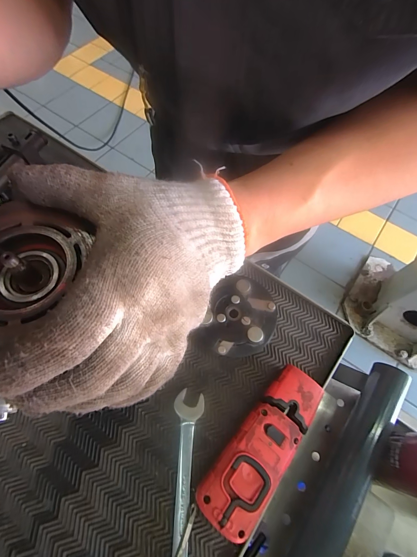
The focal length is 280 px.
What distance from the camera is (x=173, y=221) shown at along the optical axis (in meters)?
0.16

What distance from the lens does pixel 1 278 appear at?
0.17 metres

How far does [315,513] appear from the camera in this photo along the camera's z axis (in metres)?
0.29

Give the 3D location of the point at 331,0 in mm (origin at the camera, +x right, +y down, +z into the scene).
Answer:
(60, -135, 134)

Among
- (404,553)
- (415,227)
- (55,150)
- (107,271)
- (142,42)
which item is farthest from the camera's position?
(415,227)

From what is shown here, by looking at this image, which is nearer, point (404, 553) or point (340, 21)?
point (340, 21)

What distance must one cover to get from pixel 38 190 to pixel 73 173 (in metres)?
0.02

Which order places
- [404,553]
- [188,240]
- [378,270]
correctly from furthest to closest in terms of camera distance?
[378,270], [404,553], [188,240]

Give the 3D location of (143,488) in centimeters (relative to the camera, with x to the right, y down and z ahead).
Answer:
(-6.4, 20.6, 27.2)

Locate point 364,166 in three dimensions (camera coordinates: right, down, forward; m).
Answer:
(0.117, -0.084, 0.208)

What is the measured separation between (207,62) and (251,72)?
0.110 ft

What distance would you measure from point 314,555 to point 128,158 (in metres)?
1.76

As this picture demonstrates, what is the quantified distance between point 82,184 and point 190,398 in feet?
0.80

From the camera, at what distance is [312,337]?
34.5 cm

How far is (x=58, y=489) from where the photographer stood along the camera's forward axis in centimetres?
26.9

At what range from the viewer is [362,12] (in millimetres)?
129

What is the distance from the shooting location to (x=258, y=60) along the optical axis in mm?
184

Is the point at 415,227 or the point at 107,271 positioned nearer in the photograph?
the point at 107,271

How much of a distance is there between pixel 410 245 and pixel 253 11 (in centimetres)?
157.4

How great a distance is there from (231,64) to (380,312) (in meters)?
1.17

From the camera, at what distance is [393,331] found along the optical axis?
1.16m

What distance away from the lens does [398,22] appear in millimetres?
123

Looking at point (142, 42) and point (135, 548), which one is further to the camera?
point (135, 548)
